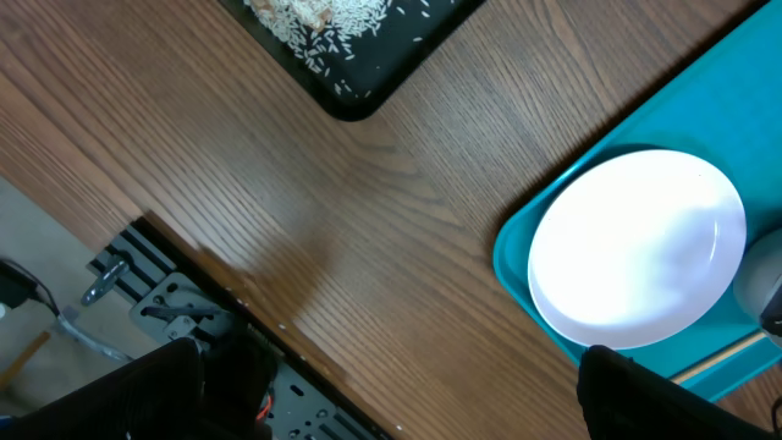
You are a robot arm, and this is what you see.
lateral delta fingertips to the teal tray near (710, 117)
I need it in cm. Right: 26.2 centimeters
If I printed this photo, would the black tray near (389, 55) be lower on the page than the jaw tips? No
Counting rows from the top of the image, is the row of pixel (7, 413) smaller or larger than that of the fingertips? Larger
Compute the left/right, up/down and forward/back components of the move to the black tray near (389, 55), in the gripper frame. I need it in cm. Left: 0.3 centimeters, up: 5.3 centimeters, forward: 25.3 centimeters
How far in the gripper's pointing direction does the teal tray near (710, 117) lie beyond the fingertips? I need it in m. 0.258 meters
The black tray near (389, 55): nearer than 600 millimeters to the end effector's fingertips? Yes
